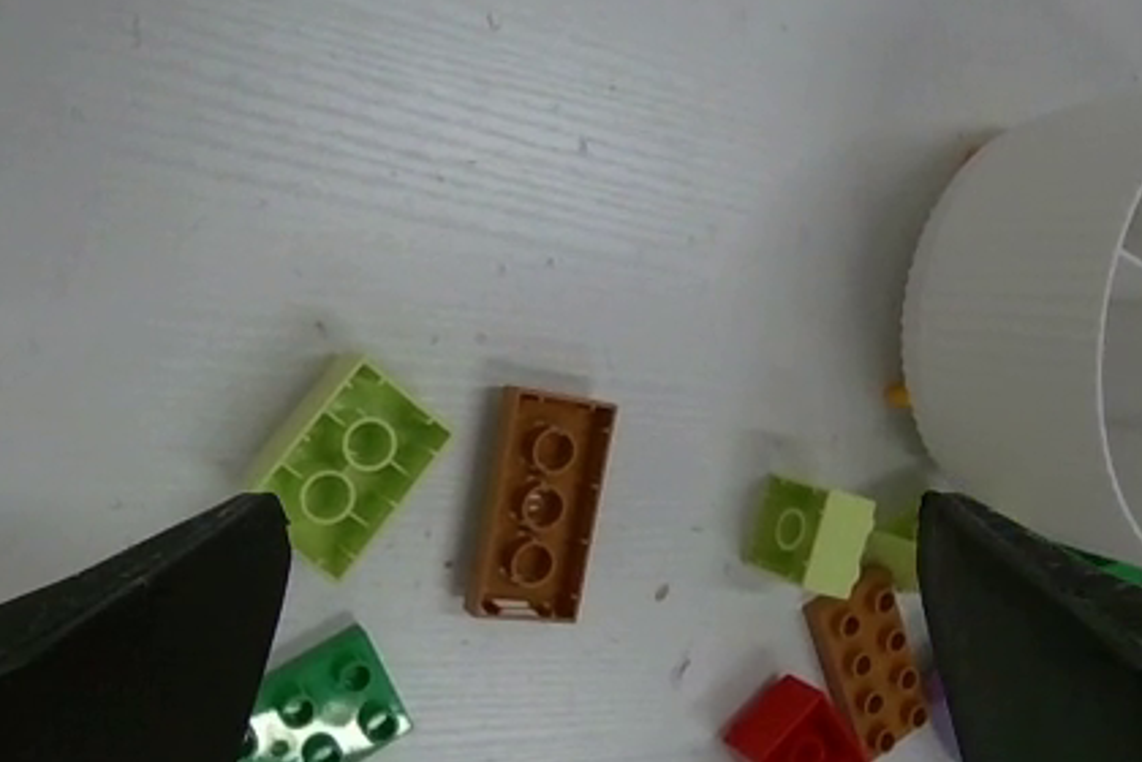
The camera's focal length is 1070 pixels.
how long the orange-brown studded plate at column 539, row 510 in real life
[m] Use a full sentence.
At full length, the orange-brown studded plate at column 539, row 510 measures close to 0.063 m.
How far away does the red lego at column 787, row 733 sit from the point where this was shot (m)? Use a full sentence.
The red lego at column 787, row 733 has a depth from the camera of 0.332 m.
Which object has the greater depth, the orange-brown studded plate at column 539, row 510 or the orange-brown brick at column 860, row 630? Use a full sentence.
Of the orange-brown studded plate at column 539, row 510 and the orange-brown brick at column 860, row 630, the one sitting further away is the orange-brown brick.
